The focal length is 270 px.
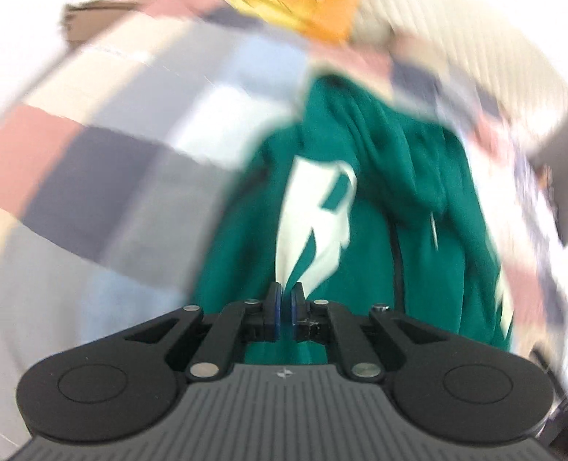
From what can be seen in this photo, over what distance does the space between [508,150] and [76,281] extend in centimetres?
124.5

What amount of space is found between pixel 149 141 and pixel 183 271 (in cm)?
20.0

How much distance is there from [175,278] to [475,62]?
1.32 meters

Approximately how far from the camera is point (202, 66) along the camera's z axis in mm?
483

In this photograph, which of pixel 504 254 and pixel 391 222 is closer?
pixel 391 222

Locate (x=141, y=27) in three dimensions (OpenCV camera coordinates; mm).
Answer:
(-374, -521, 496)

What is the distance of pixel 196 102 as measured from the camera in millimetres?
421

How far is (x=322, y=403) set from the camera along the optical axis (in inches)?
1.99

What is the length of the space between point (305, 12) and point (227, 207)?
791 mm

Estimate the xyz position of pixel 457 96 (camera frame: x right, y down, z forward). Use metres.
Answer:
(0.582, -0.445, 0.707)

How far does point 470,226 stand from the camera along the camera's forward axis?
364 mm

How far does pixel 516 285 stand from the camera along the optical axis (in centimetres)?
48.3

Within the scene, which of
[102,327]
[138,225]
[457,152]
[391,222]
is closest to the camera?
[102,327]

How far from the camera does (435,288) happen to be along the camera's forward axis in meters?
0.33

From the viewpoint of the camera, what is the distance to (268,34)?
0.62 metres

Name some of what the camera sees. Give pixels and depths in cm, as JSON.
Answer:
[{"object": "green hoodie", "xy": [378, 200], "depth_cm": 39.0}, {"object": "checked quilt", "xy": [114, 171], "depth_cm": 30.6}]

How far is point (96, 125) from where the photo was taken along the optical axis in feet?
1.08

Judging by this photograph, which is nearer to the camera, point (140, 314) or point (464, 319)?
point (140, 314)
